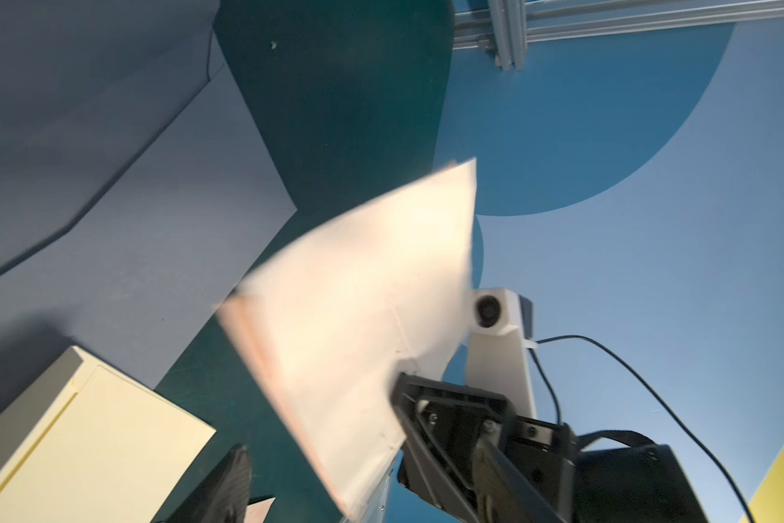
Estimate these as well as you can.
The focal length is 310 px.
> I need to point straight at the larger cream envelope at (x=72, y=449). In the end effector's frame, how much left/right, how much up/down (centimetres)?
Shift 13.3 centimetres to the left and 4.3 centimetres down.
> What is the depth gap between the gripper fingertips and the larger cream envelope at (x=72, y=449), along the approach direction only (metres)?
Roughly 0.028 metres.
